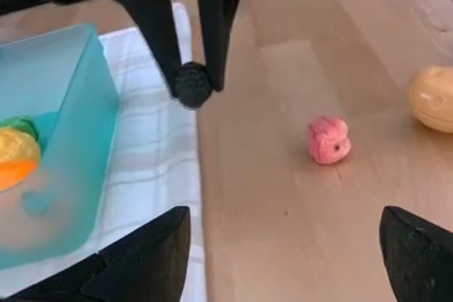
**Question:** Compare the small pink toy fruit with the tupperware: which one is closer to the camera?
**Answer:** The closer one is the small pink toy fruit.

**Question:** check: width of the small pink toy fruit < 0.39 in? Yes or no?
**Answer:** no

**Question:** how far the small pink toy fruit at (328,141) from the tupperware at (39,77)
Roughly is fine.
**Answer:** I get 10 in.

